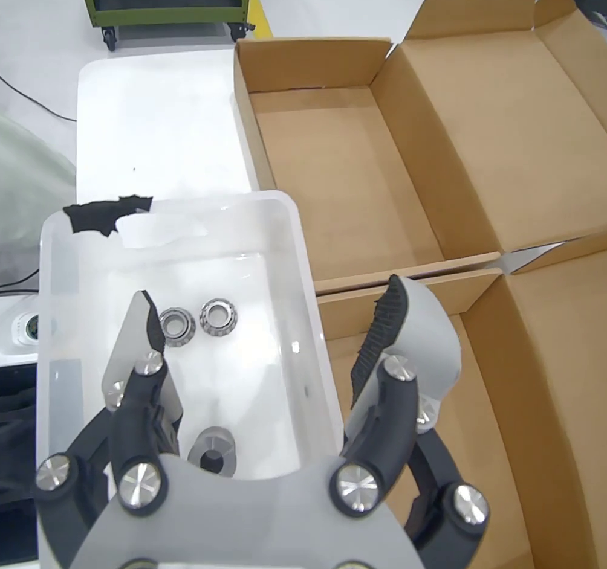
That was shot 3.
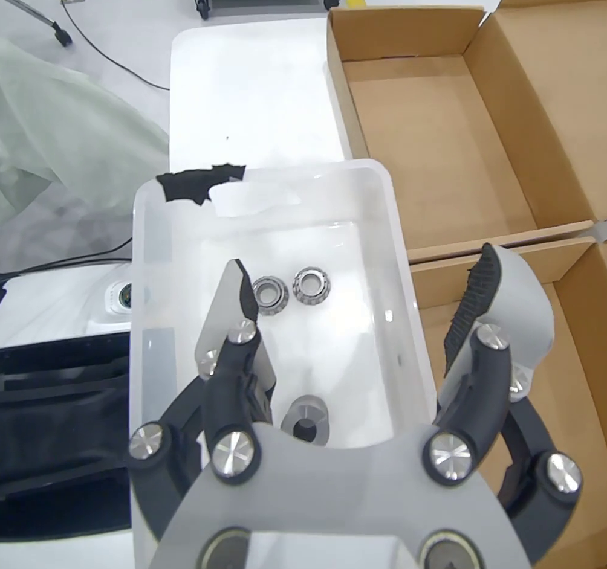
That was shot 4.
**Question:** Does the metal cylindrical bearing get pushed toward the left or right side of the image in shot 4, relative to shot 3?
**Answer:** right

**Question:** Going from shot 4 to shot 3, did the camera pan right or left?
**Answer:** right

